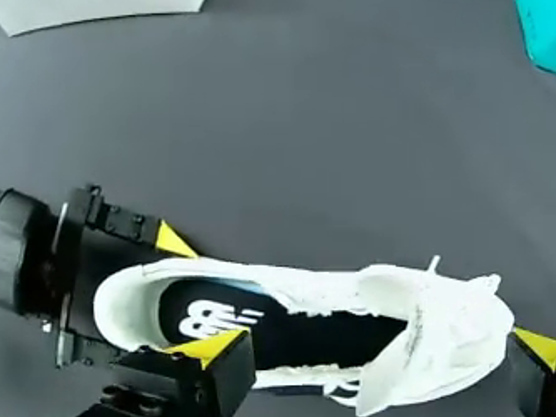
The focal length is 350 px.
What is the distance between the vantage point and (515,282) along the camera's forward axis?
26.1cm

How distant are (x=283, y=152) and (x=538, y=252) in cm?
26.1

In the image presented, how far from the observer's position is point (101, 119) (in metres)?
0.337

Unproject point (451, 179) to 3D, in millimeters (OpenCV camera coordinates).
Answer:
(156, -27, 289)

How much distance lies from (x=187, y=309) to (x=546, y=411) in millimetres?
230

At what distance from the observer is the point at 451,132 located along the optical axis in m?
0.299

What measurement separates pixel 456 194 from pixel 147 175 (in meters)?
0.286

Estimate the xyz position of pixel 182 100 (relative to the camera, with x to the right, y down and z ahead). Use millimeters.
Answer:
(-99, -103, 330)

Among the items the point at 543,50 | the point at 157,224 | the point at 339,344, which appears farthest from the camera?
the point at 543,50

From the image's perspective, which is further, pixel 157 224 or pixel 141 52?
pixel 141 52

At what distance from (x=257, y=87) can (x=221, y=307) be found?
20.2 centimetres

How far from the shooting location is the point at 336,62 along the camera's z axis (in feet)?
1.065

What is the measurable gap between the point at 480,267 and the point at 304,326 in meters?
0.164

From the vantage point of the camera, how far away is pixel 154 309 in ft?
0.797

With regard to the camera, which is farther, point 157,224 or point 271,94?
point 271,94

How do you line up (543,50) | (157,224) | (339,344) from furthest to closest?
(543,50) > (157,224) > (339,344)

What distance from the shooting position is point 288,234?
0.958ft

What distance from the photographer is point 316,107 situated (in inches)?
12.41

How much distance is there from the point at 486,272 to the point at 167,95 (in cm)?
34.9

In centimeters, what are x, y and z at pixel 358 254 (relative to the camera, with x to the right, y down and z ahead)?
(6.5, 3.8, 28.3)

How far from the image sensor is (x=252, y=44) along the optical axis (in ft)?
1.109

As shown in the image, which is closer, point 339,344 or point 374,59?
point 339,344

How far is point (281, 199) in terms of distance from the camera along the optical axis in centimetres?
29.9
